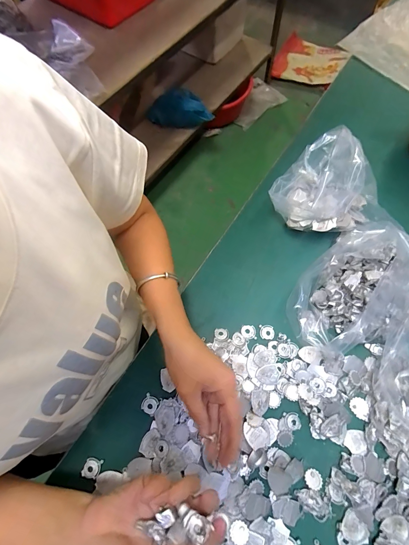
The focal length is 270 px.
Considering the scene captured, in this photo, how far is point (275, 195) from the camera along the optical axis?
42.9cm

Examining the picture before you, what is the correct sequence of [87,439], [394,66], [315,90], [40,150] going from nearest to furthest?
[40,150]
[87,439]
[394,66]
[315,90]

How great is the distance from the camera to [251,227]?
1.554 feet

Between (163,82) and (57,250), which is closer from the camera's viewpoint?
(57,250)

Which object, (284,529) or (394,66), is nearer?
(284,529)

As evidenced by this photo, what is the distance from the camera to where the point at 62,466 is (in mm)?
341

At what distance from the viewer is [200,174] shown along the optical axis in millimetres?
1417

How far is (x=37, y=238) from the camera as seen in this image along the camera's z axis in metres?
0.20

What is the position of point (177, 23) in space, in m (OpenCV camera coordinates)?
(-0.085, -0.788, 0.867)

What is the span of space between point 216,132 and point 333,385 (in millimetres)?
1452

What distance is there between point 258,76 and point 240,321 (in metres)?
1.73

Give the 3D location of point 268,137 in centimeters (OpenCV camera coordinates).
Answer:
(34.3, -72.2, 146.2)

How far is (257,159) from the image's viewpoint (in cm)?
139.8

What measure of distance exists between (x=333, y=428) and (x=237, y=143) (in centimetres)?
143.0

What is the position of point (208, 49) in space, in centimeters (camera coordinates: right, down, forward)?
(2.2, -107.4, 131.7)

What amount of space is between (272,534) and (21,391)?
323 mm

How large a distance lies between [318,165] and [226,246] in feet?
0.67

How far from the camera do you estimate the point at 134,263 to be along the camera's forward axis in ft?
1.14

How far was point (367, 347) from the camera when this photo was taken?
398 millimetres

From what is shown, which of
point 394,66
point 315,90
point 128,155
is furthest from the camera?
point 315,90

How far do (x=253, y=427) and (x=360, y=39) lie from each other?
87.3cm

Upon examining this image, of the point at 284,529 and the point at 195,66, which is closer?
the point at 284,529

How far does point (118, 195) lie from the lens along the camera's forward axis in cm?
28.5
